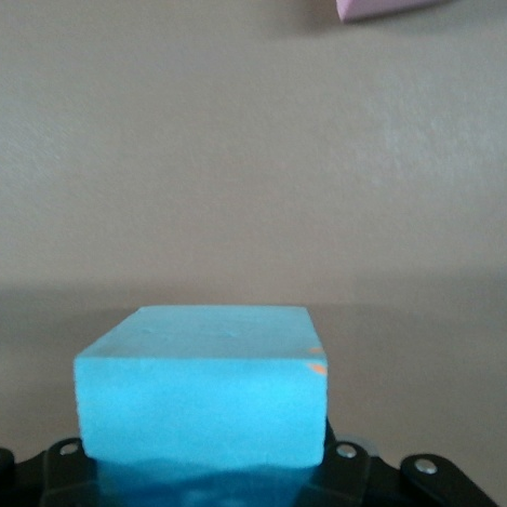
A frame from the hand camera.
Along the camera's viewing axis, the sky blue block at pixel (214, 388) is 9 cm out.
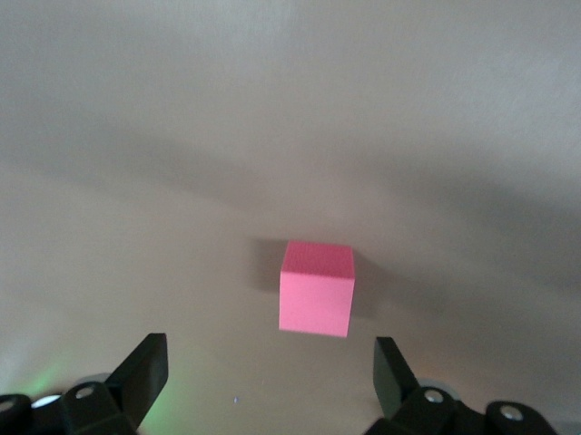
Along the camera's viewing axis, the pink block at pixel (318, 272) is 29 cm out.
